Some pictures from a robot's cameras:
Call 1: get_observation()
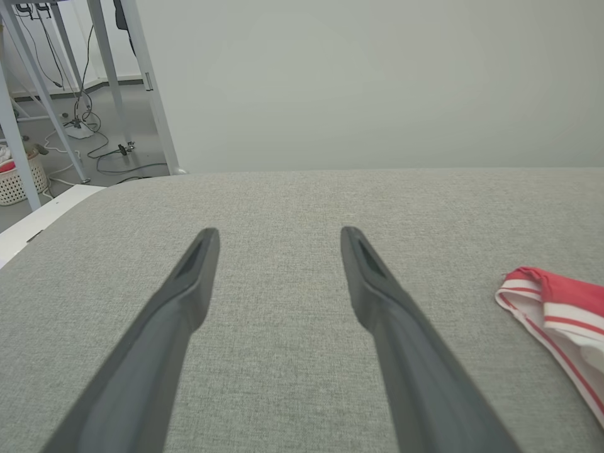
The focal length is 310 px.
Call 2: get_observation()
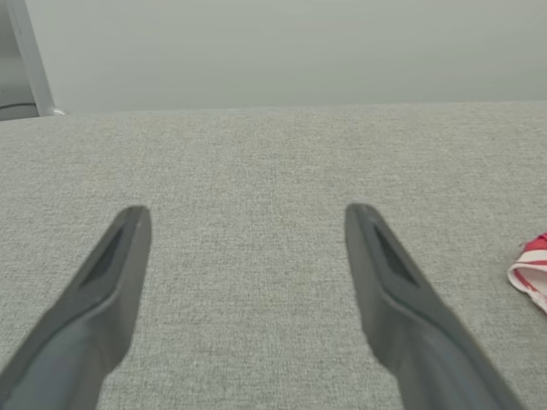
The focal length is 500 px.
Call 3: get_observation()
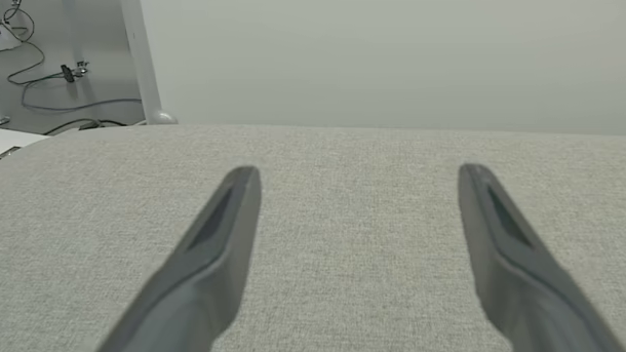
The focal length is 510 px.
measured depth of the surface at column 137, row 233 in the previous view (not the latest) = 4 inches
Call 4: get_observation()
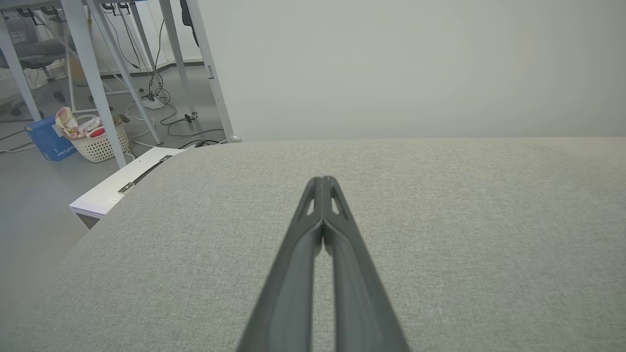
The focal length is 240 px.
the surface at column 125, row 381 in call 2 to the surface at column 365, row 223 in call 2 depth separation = 4 inches
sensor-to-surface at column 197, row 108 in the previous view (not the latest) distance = 30 inches
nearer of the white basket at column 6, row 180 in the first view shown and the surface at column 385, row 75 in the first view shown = the surface at column 385, row 75 in the first view shown
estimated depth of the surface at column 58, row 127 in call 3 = 51 inches
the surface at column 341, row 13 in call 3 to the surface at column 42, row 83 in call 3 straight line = 49 inches
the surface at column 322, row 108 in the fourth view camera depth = 26 inches
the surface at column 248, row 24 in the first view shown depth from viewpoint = 20 inches
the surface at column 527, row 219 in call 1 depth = 12 inches
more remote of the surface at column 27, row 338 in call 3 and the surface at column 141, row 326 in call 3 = the surface at column 27, row 338 in call 3
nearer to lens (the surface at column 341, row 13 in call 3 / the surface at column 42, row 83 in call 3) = the surface at column 341, row 13 in call 3
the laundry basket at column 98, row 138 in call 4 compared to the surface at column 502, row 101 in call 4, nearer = the surface at column 502, row 101 in call 4
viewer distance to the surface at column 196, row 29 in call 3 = 27 inches
